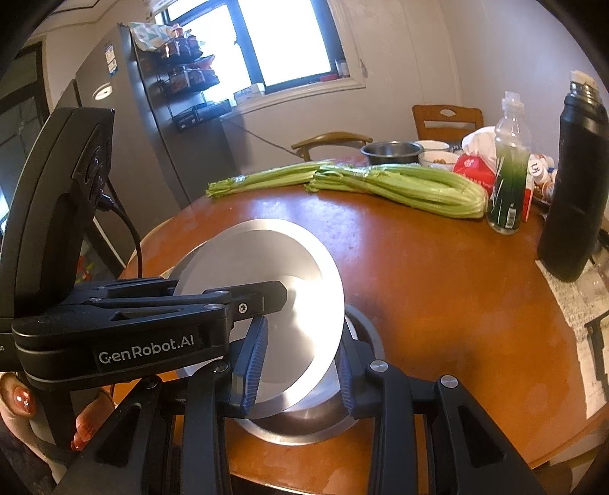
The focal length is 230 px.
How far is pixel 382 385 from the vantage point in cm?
6.8

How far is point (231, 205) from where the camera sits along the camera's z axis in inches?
23.86

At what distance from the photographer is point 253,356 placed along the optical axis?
0.085 meters

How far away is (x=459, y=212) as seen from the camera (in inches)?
12.83

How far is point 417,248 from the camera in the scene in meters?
0.315

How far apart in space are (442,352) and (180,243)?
0.554 m

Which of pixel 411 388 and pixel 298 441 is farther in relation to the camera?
pixel 298 441

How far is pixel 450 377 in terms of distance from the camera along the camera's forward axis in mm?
63

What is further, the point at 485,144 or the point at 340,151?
the point at 340,151

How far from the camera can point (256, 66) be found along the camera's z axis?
3.605 ft

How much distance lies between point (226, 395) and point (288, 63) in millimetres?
1617

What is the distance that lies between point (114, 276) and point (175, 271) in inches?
70.05

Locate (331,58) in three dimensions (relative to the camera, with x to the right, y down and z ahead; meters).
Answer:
(0.183, -1.199, 1.006)

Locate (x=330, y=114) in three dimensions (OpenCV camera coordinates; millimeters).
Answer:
(179, -858, 1181)

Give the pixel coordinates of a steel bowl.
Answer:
[301, 430]

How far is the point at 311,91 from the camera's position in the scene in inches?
43.55

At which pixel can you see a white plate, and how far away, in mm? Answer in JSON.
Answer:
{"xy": [259, 259], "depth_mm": 148}

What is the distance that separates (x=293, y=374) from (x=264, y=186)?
58.4 centimetres

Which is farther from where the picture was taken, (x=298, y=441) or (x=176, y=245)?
(x=176, y=245)
